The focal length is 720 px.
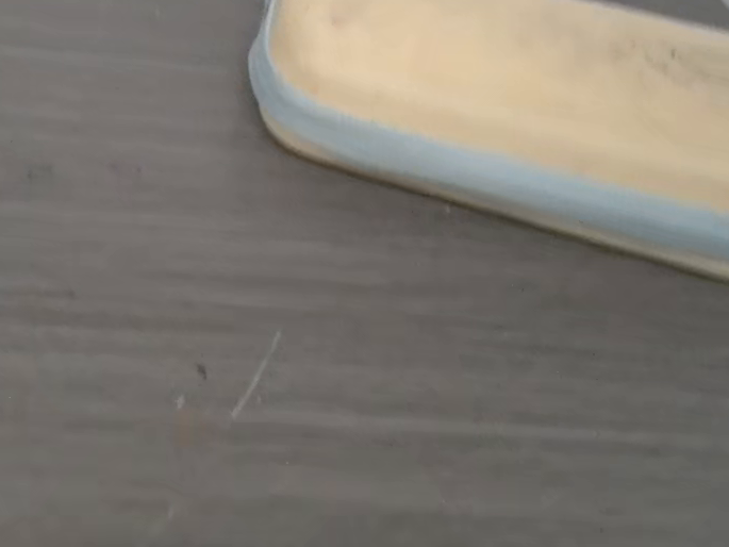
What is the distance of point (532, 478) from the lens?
18.5 centimetres

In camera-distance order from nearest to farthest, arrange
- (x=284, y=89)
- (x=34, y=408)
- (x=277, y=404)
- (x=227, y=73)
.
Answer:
(x=34, y=408)
(x=277, y=404)
(x=284, y=89)
(x=227, y=73)

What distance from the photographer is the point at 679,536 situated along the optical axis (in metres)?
0.19

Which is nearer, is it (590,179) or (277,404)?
(277,404)

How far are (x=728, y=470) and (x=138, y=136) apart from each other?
18.1 centimetres

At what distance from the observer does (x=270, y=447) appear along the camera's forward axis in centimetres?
16.5

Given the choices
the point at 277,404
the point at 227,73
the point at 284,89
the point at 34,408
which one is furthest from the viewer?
the point at 227,73

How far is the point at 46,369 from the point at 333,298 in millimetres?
79

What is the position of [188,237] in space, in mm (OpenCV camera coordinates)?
(-51, -9, 196)

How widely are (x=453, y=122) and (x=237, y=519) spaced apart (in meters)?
0.12

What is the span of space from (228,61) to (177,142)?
0.05 m

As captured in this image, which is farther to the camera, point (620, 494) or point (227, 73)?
point (227, 73)

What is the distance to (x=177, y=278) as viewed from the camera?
18.5 centimetres

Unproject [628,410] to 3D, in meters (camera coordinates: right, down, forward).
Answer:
(0.065, 0.034, 0.209)

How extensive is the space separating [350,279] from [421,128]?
44mm

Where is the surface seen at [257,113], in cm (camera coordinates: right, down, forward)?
(-3.8, -5.0, 23.8)

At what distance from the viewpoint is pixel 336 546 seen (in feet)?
0.51

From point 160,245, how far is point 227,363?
0.04 m

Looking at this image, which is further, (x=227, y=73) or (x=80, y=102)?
(x=227, y=73)

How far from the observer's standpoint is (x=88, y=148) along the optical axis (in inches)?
8.05

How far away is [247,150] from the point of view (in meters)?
0.23

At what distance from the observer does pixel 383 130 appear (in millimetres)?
208

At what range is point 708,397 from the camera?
8.71 inches
